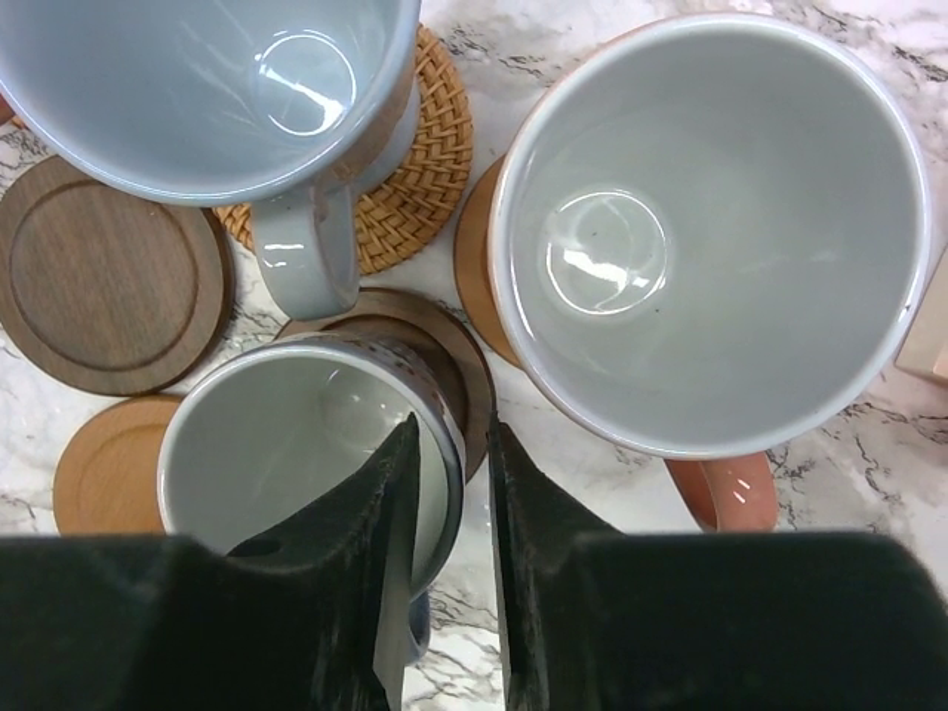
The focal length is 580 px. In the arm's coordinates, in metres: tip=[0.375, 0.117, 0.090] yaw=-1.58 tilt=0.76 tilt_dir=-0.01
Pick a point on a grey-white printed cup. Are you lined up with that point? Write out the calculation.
Grey-white printed cup: at (277, 104)
Spot straight below the gripper: (454, 435)
Offset right in the picture: about -0.055 m
Offset up in the picture: about 0.095 m
Picture right, in the arm's axes = (cos(yaw), sin(yaw)) = (cos(-1.58), sin(-1.58)) = (-0.009, -1.000)
Picture up, in the arm's axes = (-sin(yaw), cos(yaw)) = (1.000, -0.009)
Move = offset right * picture right + offset up * picture up = -0.055 * (-0.009, -1.000) + 0.095 * (1.000, -0.009) = (0.095, 0.054) m
New position = tip + move = (0.375, 0.117) + (0.095, 0.054) = (0.470, 0.171) m
Distance to move = sqrt(0.095^2 + 0.054^2) = 0.109 m
Lined up (within 0.02 m)? 0.109 >= 0.02, so no
